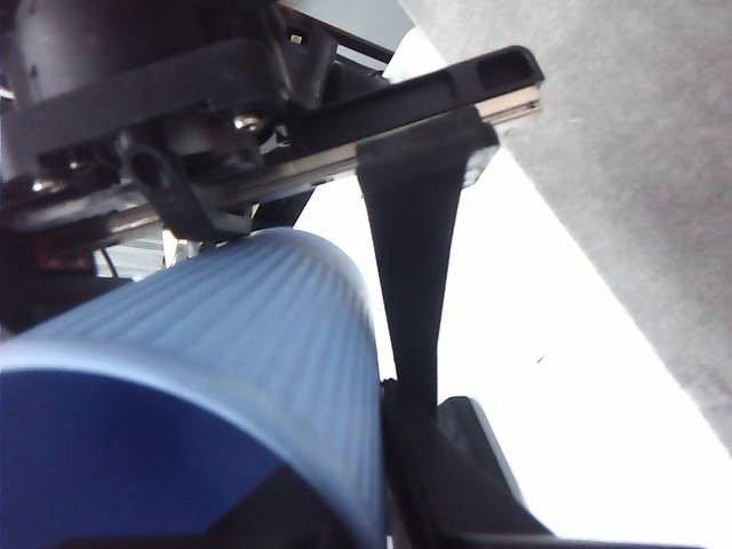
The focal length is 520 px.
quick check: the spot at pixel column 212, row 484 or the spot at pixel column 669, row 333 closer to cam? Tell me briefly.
The spot at pixel column 212, row 484, it seems.

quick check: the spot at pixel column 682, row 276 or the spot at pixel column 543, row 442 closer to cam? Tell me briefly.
The spot at pixel column 682, row 276, it seems.

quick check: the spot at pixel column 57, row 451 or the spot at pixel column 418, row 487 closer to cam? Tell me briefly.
The spot at pixel column 418, row 487, it seems.

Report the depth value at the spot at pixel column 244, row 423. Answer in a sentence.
The camera is 68 mm from the spot at pixel column 244, row 423.

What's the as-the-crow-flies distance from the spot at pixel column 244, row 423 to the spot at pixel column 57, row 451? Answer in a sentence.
I get 62 mm.

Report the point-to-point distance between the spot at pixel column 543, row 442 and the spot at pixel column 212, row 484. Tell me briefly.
Approximately 224 mm.

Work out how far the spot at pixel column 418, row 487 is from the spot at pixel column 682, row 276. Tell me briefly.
Somewhere around 220 mm.

